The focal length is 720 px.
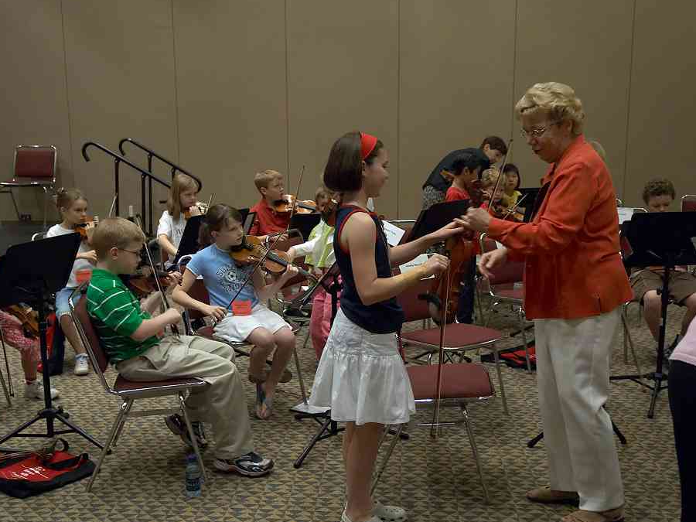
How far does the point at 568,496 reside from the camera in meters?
2.92

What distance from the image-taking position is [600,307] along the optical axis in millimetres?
2493

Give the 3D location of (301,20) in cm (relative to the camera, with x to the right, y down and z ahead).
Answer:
(-56, -288, 862)

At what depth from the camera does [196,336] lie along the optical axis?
359 centimetres

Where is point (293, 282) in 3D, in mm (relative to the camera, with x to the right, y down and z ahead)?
(-357, 142, 4695)

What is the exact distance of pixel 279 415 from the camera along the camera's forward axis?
391cm

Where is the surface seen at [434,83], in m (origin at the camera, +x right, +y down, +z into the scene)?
(1.04, -2.14, 8.71)

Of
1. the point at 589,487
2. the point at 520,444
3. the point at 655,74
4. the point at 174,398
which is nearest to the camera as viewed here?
the point at 589,487

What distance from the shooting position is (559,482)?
2.82m

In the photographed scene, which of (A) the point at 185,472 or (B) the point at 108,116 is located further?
(B) the point at 108,116

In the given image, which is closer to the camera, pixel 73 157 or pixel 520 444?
pixel 520 444

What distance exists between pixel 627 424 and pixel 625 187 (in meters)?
5.75

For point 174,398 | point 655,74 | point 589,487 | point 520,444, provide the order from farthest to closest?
1. point 655,74
2. point 174,398
3. point 520,444
4. point 589,487

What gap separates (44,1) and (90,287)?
23.2 ft

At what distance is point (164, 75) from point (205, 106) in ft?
2.00

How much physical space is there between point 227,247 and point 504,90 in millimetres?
5823

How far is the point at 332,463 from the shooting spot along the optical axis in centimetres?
333

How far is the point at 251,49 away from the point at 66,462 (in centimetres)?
648

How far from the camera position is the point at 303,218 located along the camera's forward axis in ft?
17.1

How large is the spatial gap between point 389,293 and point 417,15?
6.98 m

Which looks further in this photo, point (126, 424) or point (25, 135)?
point (25, 135)

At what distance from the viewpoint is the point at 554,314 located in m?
2.57

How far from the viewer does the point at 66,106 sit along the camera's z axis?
8916 mm
